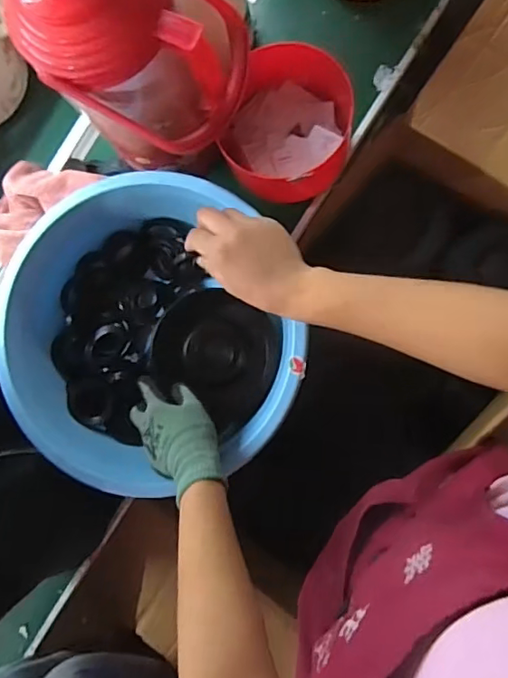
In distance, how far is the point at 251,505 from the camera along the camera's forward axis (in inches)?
34.81

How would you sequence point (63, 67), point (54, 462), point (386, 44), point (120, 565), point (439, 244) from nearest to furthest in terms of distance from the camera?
point (63, 67)
point (54, 462)
point (386, 44)
point (439, 244)
point (120, 565)

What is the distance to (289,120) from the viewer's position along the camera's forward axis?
2.391 ft

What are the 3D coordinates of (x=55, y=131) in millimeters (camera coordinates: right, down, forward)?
(-302, -315, 794)

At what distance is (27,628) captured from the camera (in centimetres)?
76.7

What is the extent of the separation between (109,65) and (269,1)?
40.8 centimetres

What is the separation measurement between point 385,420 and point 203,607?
50.9cm

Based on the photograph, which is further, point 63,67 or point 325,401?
point 325,401

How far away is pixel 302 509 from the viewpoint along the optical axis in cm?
87.7

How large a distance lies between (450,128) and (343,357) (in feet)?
1.239

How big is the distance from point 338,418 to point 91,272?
1.505ft

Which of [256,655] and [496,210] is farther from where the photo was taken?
[496,210]

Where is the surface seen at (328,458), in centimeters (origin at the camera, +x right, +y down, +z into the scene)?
(12.2, 19.7, 88.4)

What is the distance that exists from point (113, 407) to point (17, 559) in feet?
0.683

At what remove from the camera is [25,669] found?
0.691 meters

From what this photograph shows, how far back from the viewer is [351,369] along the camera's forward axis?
0.880 metres

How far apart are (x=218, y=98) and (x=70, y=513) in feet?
1.774

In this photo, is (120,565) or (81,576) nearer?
(81,576)

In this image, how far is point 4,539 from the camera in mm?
618

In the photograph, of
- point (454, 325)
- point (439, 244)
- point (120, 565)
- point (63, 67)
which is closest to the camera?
point (454, 325)

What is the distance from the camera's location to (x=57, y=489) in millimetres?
680

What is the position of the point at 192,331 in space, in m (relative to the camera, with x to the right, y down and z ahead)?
(-0.078, -0.009, 0.670)

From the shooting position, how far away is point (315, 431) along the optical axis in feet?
2.931
